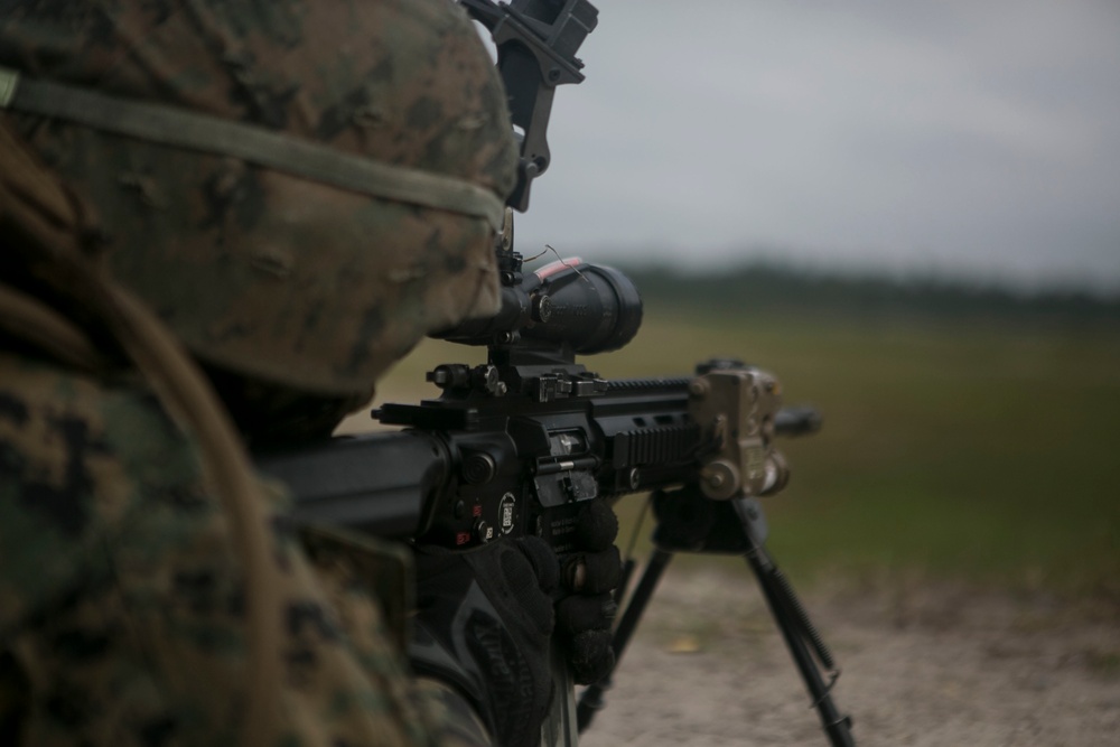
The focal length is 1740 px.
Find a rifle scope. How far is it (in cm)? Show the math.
Location: (560, 310)
Edges: (432, 335), (641, 299)
Span in the image = sqrt((641 - 432)**2 + (335 - 299)**2) = 212 px
Actual span ~ 12.2 cm
Depth = focal length * actual span / span in the image = 1740 * 12.2 / 212 = 100.1 cm
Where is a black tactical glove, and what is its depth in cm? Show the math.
Location: (590, 595)
Edges: (584, 682), (597, 501)
Span in the image = sqrt((597 - 584)**2 + (682 - 501)**2) = 181 px
Actual span ~ 10.1 cm
Depth = focal length * actual span / span in the image = 1740 * 10.1 / 181 = 97.1 cm
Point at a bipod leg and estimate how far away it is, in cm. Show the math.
Location: (623, 635)
Edges: (580, 731), (663, 550)
Span in the image = sqrt((663 - 580)**2 + (731 - 550)**2) = 199 px
Actual span ~ 13.7 cm
Depth = focal length * actual span / span in the image = 1740 * 13.7 / 199 = 119.8 cm
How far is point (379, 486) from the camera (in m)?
0.784
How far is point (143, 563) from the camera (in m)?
0.615
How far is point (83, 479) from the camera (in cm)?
62.0
